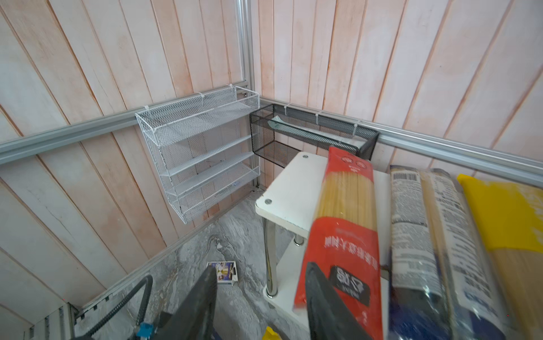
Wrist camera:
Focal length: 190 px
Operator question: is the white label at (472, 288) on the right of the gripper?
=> Yes.
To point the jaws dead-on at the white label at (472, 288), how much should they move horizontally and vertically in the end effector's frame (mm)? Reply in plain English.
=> In the gripper's frame, pointing the fingers straight at the white label at (472, 288) calls for a shift of 200 mm to the right and 86 mm down.
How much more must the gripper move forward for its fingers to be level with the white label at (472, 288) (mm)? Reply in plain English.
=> The approach-axis offset between the TCP and the white label at (472, 288) is 46 mm.
